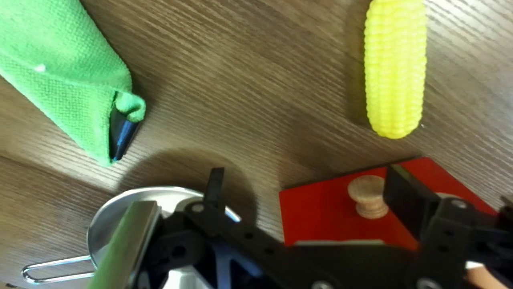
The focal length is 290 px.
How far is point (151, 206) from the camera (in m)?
0.11
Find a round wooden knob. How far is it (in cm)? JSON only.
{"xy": [366, 190], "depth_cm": 18.7}
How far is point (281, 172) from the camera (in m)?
0.24
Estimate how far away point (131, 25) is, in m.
0.19
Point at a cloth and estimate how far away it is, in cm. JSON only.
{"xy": [60, 80], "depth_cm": 18.5}
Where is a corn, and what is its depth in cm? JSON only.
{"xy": [394, 76], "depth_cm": 16.4}
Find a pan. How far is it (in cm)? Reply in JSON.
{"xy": [114, 212], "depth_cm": 23.4}
